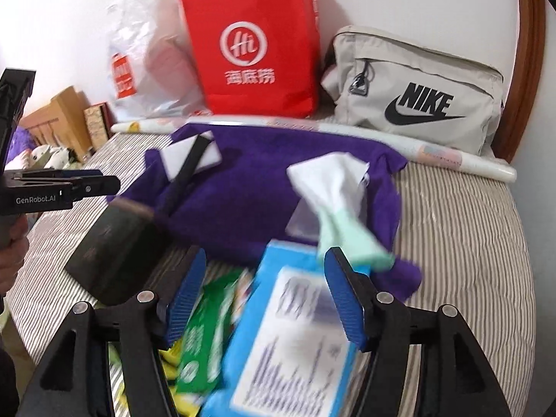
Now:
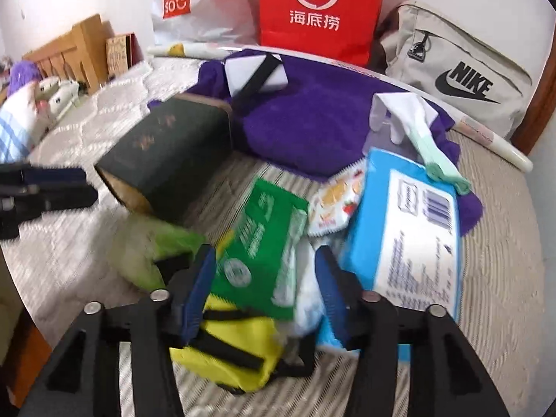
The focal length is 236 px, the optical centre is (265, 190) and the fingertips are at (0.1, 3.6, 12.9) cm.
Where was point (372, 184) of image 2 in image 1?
[257, 291]
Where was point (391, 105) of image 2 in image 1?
[302, 181]
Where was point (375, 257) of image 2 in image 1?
[241, 367]
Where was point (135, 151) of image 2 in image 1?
[86, 260]
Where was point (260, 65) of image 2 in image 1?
[191, 149]
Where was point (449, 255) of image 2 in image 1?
[333, 357]
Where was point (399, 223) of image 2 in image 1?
[273, 331]
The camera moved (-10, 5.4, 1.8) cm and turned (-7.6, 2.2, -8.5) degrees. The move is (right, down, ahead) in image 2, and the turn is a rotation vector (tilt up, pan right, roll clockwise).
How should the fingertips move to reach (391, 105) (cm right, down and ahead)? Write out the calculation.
Match in image 1: (302, 181)
Lens distortion: too large to triangulate
Depth ≈ 20.6 cm
Right of the camera ≈ 12.8 cm
Down from the camera ≈ -8.6 cm
From the fingertips = (right, down, depth) - fingertips = (12.8, -8.6, 20.6) - (0.1, 3.6, 12.9) = (12.7, -12.2, 7.7) cm
If I closed now, would that point be between the fingertips? no
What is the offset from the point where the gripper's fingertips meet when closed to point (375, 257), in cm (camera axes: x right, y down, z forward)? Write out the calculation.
Match in image 1: (241, 367)
Lens distortion: too large to triangulate
Depth ≈ 12.4 cm
Right of the camera ≈ 6.4 cm
Down from the camera ≈ 3.9 cm
From the fingertips = (right, down, depth) - fingertips = (6.4, 3.9, 12.4) - (0.1, 3.6, 12.9) = (6.3, 0.3, -0.5) cm
If I closed now, would that point be between the fingertips? no
